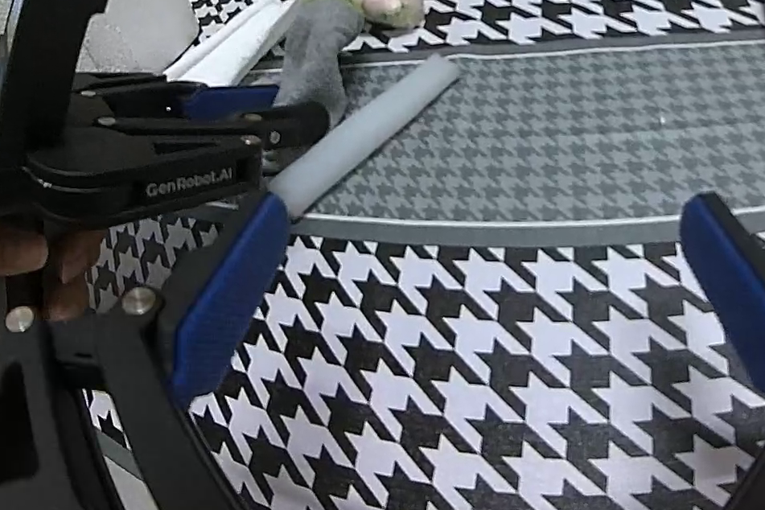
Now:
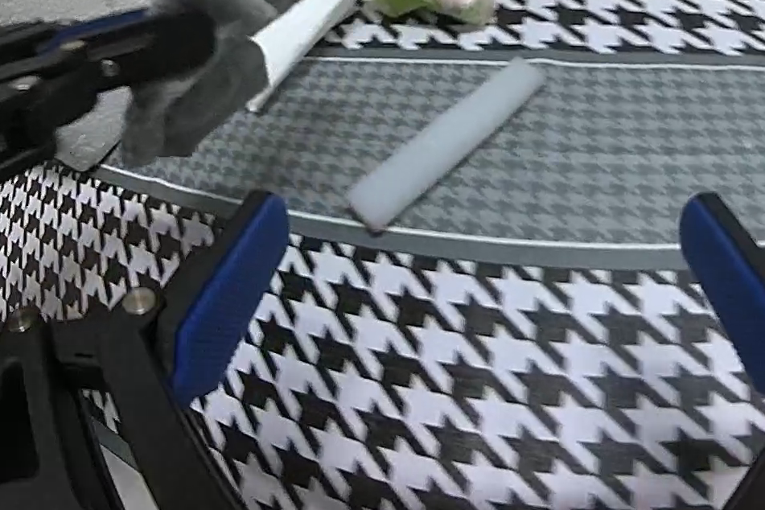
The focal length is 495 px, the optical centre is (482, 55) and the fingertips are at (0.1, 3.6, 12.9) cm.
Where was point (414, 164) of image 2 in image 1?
[328, 156]
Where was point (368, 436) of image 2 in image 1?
[334, 421]
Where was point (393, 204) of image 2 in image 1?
[308, 192]
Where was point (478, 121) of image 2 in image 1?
[391, 115]
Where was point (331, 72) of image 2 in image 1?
[273, 82]
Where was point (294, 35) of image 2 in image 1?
[237, 51]
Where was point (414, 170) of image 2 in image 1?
[327, 161]
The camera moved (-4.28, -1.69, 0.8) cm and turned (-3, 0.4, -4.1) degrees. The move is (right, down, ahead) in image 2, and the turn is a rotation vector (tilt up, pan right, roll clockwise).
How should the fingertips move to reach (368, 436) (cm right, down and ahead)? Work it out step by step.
In image 1: (334, 421)
Lens distortion: too large to triangulate
Estimated depth ≈ 11.9 cm
Right of the camera ≈ -3.6 cm
Down from the camera ≈ 12.1 cm
Offset = (right, down, depth) - fingertips = (-3.6, 12.1, 11.9) - (0.1, 3.6, 12.9) = (-3.7, 8.5, -1.0) cm
Between the fingers? no
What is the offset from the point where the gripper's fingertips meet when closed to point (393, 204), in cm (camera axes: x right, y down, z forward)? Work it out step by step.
In image 1: (308, 192)
Lens distortion: too large to triangulate
Estimated depth ≈ 18.5 cm
Right of the camera ≈ -3.5 cm
Down from the camera ≈ 5.8 cm
Offset = (right, down, depth) - fingertips = (-3.5, 5.8, 18.5) - (0.1, 3.6, 12.9) = (-3.6, 2.2, 5.6) cm
Between the fingers? no
